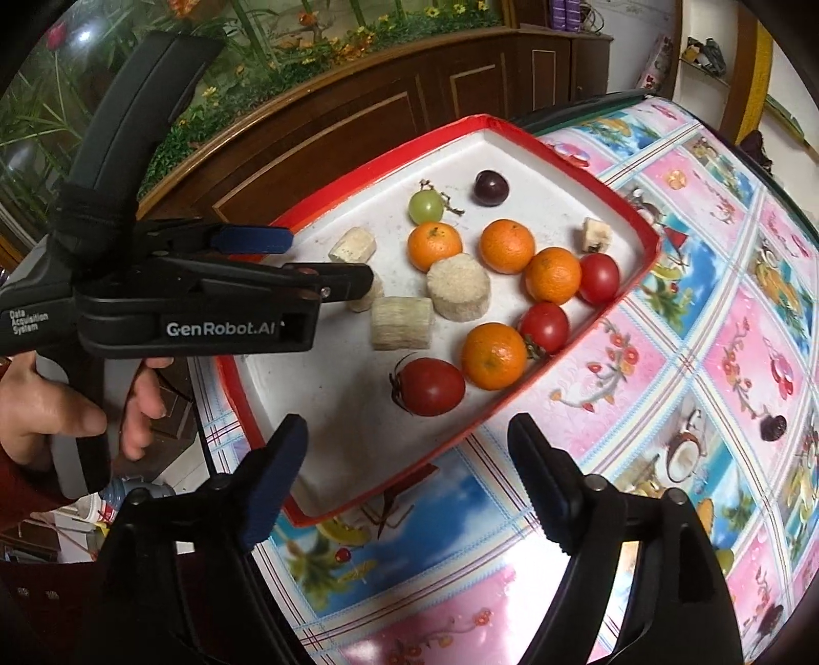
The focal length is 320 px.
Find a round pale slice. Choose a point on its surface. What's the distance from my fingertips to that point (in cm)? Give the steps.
Where the fingertips would meet: at (408, 424), depth ≈ 12.9 cm
Round pale slice: at (459, 287), depth ≈ 16.7 cm
Forward = object depth - fingertip depth = 16.7 - 12.9 = 3.8 cm
Right of the fingertips ≈ 2.8 cm
Down from the fingertips ≈ -6.4 cm
Total distance = sqrt(forward^2 + right^2 + down^2) = sqrt(3.8^2 + 2.8^2 + (-6.4)^2) = 8.0 cm
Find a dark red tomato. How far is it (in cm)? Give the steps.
Location: (428, 386)
Edge pixels: (427, 357), (427, 416)
Size in pixels = 416 - 357 = 59 px
Real size ≈ 2.9 cm
Distance = focal length * real size / size in pixels = 320 * 2.9 / 59 = 15.7 cm
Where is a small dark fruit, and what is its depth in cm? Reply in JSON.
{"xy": [490, 190], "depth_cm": 20.3}
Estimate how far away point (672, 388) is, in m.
0.142
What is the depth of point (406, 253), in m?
0.215
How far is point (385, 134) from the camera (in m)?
0.836
